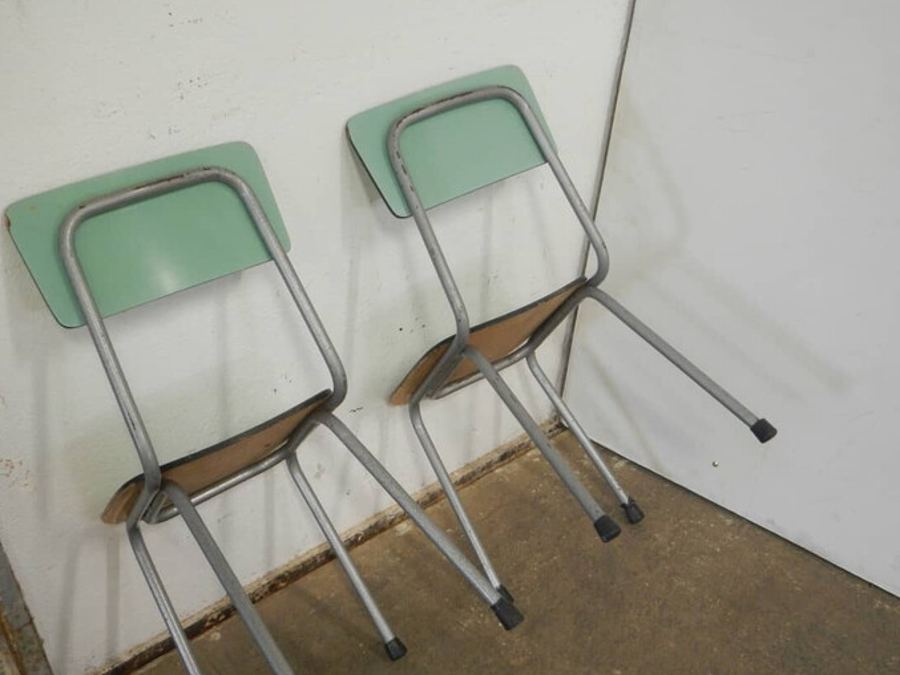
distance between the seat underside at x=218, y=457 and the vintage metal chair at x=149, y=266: 0.26m
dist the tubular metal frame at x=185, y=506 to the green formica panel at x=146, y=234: 0.34m
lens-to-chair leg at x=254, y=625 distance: 1.33m
